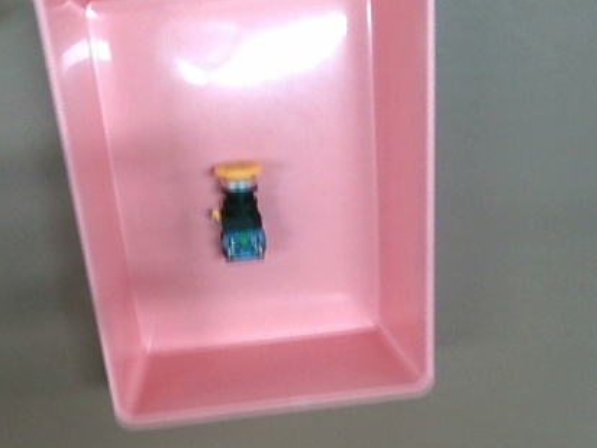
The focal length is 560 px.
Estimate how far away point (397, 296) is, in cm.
45.7
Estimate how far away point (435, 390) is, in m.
0.537
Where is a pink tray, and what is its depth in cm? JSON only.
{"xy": [278, 48], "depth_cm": 43.4}
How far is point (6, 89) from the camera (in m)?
0.442
